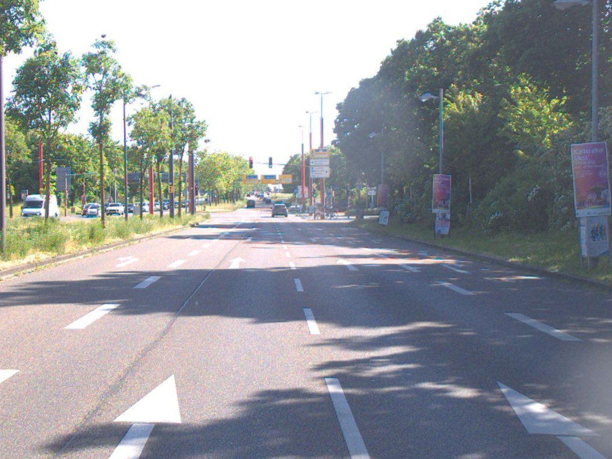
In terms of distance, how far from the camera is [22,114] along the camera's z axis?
90.3 ft

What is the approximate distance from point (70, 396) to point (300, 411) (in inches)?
73.7

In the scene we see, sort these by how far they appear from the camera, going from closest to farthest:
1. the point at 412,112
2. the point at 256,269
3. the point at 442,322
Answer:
the point at 442,322 → the point at 256,269 → the point at 412,112

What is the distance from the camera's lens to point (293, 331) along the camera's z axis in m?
11.6

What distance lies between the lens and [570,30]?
24.1 meters

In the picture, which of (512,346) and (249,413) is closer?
(249,413)

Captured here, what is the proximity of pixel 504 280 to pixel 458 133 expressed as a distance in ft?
89.7

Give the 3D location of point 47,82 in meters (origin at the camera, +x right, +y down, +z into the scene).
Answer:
(-7.59, -4.14, 27.28)

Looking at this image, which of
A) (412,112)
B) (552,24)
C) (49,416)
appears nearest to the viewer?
(49,416)

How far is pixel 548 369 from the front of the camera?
924 centimetres

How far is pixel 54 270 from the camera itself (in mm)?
20854

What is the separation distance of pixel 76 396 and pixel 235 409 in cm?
127

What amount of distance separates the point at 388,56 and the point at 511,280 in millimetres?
39147

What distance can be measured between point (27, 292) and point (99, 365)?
23.8ft

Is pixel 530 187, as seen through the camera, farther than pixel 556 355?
Yes

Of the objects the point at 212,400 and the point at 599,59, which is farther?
the point at 599,59

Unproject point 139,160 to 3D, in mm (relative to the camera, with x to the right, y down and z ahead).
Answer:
(-8522, -3372, 48015)

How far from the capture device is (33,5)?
1689cm

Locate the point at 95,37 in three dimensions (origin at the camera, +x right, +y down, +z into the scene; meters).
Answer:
(-8.27, -7.19, 36.63)

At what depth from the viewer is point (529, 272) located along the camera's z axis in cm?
2335

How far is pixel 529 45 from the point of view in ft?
84.8

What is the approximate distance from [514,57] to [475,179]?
25.3 metres

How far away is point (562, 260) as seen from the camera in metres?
24.4
